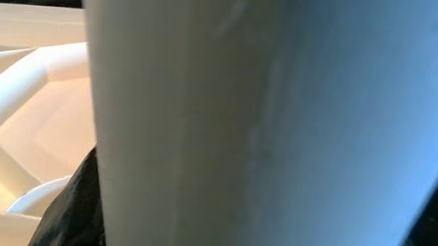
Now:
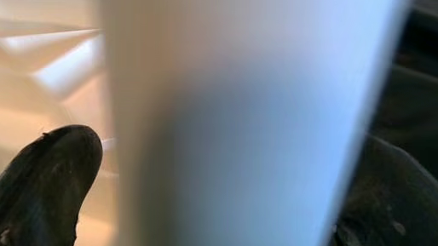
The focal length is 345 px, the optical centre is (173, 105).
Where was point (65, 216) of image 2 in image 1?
on the gripper
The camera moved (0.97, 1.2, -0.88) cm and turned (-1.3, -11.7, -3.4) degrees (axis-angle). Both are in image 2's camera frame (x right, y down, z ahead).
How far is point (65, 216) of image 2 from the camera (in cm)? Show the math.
In image 1: it moves with the camera, so can't triangulate
Depth ≈ 7.9 cm
